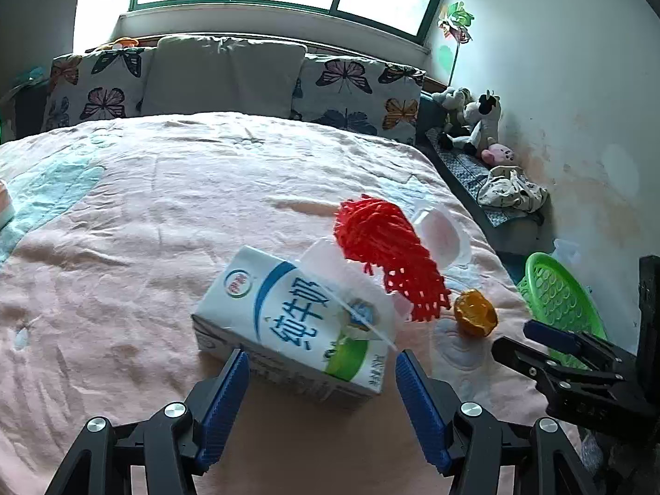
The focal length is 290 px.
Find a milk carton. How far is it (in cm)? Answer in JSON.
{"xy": [309, 335], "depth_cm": 14.8}
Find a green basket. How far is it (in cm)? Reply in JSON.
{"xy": [559, 302], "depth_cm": 39.1}
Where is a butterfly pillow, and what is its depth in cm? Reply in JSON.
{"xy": [356, 94], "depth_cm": 92.8}
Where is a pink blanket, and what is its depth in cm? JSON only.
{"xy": [311, 485], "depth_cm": 13.2}
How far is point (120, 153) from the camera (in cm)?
29.0
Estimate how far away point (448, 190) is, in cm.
42.4
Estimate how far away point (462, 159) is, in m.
1.062
